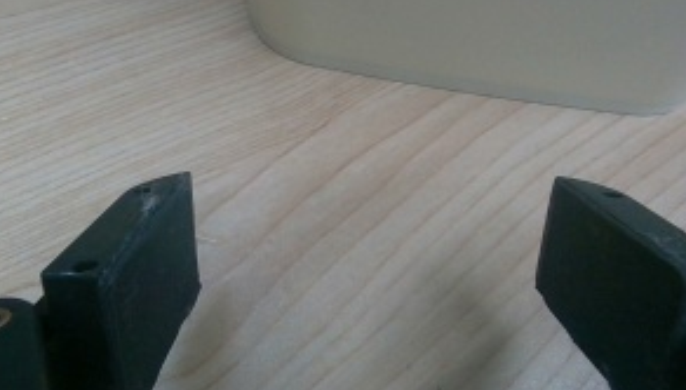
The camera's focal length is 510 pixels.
Need depth of the point at <8, 224> from the camera. Reply in plain English.
The point at <8, 224> sits 11.6 cm from the camera.
is the point at <541, 182> further away than 10 cm from cam
Write 1 for yes and 0 for no.
1
I'm trying to tell which is farther from the camera, the point at <384, 290> or the point at <325, 27>. Reply in plain English.
In this photo, of the point at <384, 290> and the point at <325, 27>, the more distant one is the point at <325, 27>.
How far does the point at <395, 269> lie from the point of view of this shot? Reply in plain English.
The camera sees the point at <395, 269> at a depth of 11.7 cm.
The point at <398, 236> or the point at <184, 297>: which one is farther away from the camera? Reply in plain English.
Measured from the camera, the farther of the point at <398, 236> and the point at <184, 297> is the point at <398, 236>.
How much distance lies between the point at <398, 236> and the point at <184, 297>, point to point? Reply in plain English.
The direct distance between the point at <398, 236> and the point at <184, 297> works out to 5.4 cm.
